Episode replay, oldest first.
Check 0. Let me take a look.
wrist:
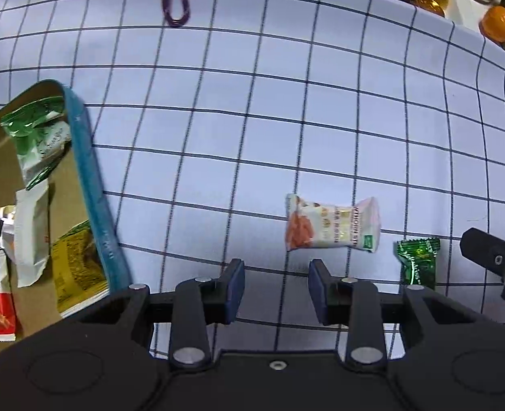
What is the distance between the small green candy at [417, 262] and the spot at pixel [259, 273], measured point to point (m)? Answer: 0.106 meters
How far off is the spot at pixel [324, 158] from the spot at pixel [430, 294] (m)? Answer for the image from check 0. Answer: 0.139 meters
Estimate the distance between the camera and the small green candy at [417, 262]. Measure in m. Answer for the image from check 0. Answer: 0.176 meters
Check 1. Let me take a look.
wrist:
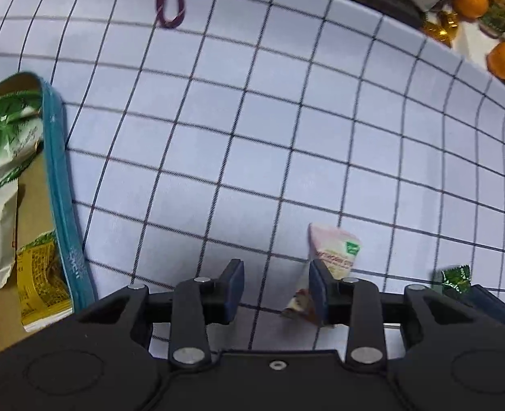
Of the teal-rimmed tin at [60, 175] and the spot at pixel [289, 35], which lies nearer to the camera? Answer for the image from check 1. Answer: the teal-rimmed tin at [60, 175]
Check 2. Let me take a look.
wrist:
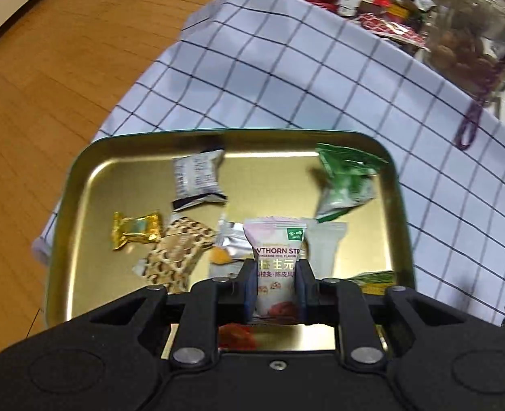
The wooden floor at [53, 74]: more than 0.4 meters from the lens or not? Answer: yes
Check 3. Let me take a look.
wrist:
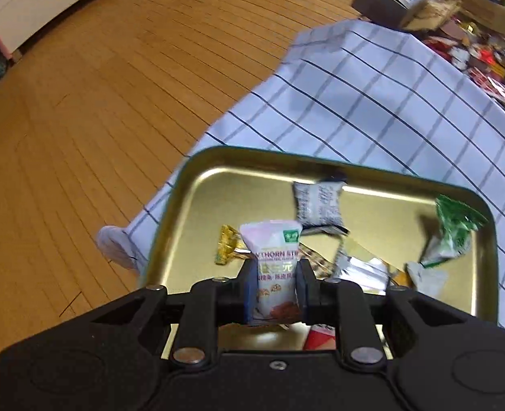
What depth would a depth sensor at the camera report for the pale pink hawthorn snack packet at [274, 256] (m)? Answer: 0.145 meters
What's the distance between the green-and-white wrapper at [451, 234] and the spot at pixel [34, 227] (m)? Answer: 0.869 meters
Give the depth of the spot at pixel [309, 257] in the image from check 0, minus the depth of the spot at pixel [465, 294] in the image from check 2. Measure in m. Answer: -0.037 meters
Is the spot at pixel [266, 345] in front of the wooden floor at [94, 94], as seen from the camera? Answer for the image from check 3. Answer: yes
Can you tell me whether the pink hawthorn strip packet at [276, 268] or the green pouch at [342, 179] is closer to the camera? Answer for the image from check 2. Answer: the pink hawthorn strip packet
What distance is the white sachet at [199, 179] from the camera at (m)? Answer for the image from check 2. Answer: 0.257 meters
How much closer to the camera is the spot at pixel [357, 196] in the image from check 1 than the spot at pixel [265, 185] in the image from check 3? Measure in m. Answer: 0.093 meters
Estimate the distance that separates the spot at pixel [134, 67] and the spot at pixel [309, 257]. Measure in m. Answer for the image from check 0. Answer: 0.203 meters
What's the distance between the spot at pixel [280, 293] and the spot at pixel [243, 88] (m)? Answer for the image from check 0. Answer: 0.151 meters
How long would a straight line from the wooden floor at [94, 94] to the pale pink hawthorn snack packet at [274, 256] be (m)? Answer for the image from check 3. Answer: 0.913 meters
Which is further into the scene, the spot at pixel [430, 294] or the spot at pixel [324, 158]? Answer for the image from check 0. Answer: the spot at pixel [324, 158]
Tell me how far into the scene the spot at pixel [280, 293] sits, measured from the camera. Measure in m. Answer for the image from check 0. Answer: 0.193 meters
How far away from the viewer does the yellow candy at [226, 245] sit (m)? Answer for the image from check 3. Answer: 0.259 meters
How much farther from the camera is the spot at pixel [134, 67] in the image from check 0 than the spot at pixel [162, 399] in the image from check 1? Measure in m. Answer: 0.171 meters
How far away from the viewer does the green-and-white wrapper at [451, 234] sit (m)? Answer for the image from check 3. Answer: 0.229 meters
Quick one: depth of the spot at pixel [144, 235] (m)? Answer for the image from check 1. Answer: 0.186 meters
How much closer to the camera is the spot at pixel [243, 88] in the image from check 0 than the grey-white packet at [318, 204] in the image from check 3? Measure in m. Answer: 0.039 meters
